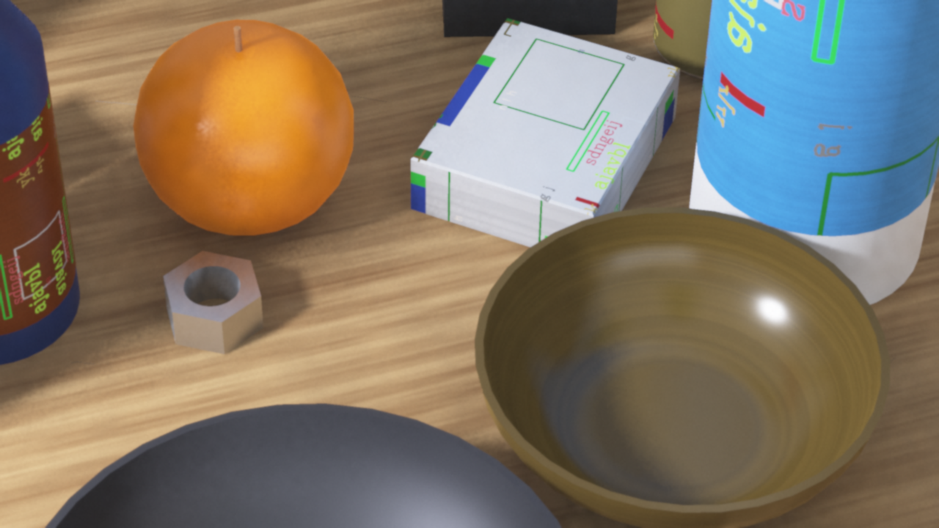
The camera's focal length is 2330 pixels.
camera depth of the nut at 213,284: 85 cm
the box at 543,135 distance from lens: 88 cm
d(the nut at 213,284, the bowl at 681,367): 17 cm
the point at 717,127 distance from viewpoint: 82 cm
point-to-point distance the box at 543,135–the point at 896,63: 16 cm
